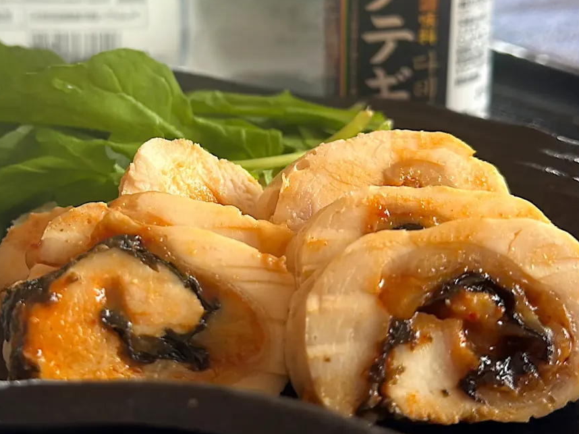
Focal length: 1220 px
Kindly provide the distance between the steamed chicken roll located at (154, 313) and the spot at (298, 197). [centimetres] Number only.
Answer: 3.8
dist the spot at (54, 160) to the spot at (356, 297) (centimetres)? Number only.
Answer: 9.0
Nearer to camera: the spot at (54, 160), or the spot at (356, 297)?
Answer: spot at (356, 297)
